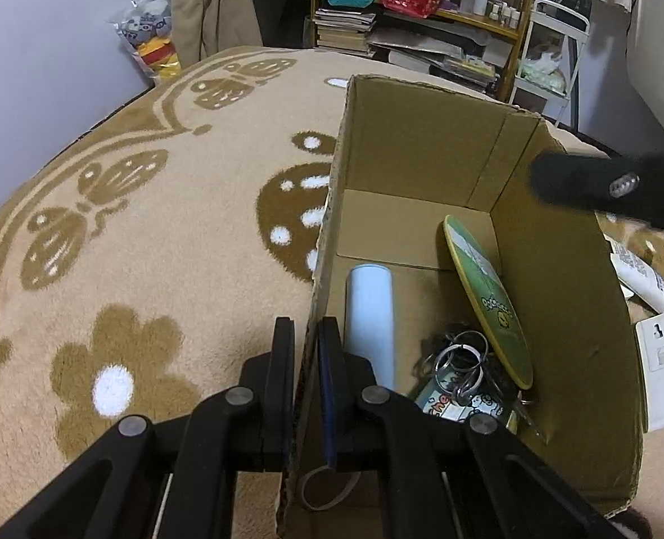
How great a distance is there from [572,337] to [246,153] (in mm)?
304

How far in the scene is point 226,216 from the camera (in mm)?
264

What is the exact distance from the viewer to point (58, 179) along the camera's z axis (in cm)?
29.6

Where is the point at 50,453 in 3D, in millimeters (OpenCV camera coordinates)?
(-176, 126, 144)

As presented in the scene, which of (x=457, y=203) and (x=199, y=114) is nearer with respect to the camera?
(x=457, y=203)

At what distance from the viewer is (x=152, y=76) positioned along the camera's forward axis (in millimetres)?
950

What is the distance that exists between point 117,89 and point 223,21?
45.1cm

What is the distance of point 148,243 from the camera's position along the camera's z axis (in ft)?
0.81

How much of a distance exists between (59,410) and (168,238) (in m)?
0.16

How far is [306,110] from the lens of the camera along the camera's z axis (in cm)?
36.1

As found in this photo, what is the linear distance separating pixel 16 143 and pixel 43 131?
0.345 feet

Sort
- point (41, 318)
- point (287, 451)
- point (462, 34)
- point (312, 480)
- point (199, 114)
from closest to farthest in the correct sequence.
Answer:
point (287, 451) → point (312, 480) → point (41, 318) → point (199, 114) → point (462, 34)

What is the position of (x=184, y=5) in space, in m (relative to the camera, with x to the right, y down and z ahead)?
(-0.452, -0.821, 0.780)

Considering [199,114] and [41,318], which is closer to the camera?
[41,318]

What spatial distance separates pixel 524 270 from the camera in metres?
0.22

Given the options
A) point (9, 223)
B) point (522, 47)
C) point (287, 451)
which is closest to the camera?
point (287, 451)

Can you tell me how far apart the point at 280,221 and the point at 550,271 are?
0.644 ft

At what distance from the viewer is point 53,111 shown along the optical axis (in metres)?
0.74

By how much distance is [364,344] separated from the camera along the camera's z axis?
18.7 cm

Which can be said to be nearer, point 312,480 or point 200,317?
point 312,480

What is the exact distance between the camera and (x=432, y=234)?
265 millimetres

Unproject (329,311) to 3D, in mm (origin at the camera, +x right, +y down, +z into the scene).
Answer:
(-1, 27, 224)

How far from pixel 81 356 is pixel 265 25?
1.19 metres
